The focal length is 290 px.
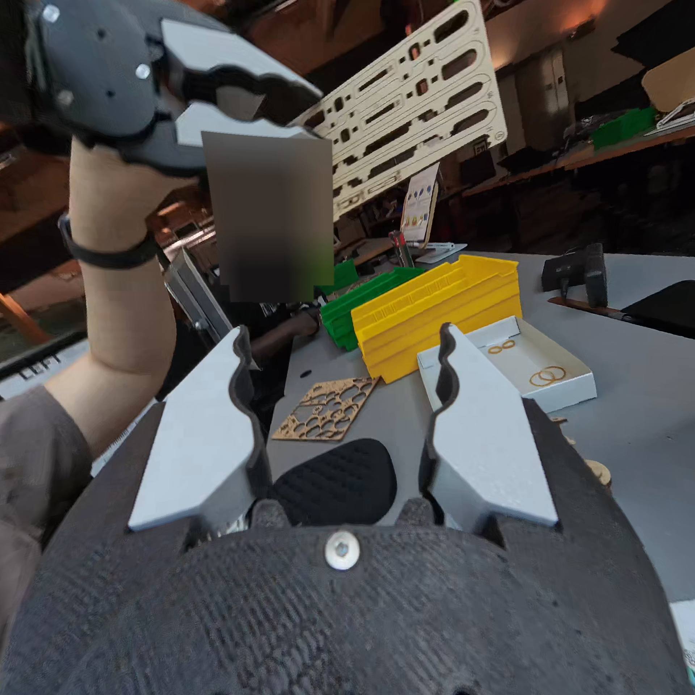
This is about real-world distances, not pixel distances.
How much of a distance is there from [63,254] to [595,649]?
6379mm

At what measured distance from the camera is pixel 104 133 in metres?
0.160

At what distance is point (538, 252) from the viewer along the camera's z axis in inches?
107.08

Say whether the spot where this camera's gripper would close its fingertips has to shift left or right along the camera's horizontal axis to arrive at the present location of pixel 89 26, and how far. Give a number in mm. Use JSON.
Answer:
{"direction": "left", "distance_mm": 137}

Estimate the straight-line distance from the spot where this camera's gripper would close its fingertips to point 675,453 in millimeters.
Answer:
303

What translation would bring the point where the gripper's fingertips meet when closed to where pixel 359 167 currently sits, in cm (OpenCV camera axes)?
(1.0, -11.5, 5.4)

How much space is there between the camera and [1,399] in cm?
52.9

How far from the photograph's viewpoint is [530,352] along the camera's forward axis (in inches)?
16.87

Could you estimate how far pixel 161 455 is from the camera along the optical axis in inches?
2.80

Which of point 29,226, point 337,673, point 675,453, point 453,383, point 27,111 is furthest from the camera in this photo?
point 29,226

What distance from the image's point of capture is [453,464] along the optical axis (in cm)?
6.8

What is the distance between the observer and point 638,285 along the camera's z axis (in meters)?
0.448

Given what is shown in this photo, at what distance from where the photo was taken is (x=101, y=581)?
0.164ft

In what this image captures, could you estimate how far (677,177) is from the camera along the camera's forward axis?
5.282 ft

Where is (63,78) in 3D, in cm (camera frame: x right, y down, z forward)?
(-14.9, -14.1, 15.3)

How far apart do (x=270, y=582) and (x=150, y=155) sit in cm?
22.2

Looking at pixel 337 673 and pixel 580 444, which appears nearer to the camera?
pixel 337 673

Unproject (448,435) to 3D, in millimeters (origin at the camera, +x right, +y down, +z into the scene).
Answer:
(26, 23, 76)

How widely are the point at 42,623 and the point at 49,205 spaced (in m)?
6.216

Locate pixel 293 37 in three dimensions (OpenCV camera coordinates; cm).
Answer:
(-72.8, -417.7, 392.4)

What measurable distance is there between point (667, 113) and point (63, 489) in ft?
8.442

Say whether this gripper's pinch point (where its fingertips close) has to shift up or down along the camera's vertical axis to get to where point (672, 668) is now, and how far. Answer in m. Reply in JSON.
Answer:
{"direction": "down", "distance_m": 0.059}

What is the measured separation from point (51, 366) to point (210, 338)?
0.992 feet

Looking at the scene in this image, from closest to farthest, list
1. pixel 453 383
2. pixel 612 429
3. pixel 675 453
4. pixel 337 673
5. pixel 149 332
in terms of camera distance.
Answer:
pixel 337 673 → pixel 453 383 → pixel 675 453 → pixel 612 429 → pixel 149 332

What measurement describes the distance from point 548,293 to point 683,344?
244 millimetres

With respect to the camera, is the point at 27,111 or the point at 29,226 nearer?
the point at 27,111

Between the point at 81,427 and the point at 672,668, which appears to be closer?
the point at 672,668
